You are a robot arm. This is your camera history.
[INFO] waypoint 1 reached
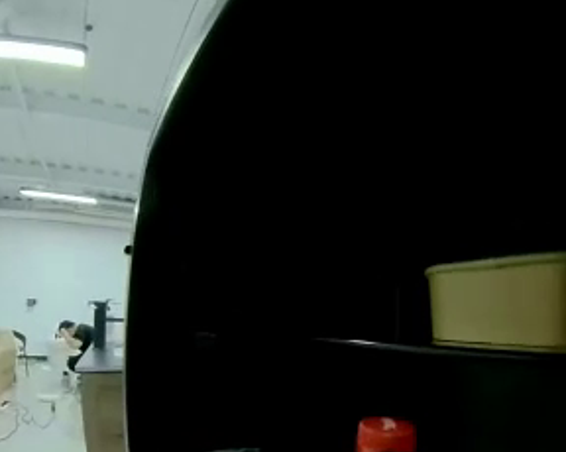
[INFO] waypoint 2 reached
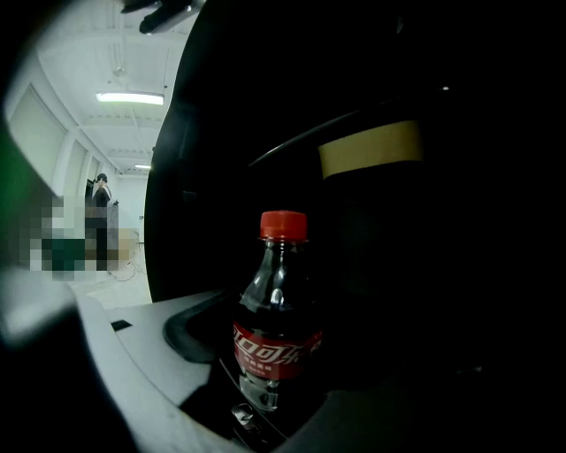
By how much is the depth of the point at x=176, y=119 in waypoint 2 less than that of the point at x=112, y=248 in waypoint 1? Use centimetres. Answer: 557 centimetres.
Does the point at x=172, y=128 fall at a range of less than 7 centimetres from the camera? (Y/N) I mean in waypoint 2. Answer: N.
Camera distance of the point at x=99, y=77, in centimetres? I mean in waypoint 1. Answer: 266 centimetres.
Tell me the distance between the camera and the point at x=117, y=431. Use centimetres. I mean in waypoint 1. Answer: 65 centimetres.
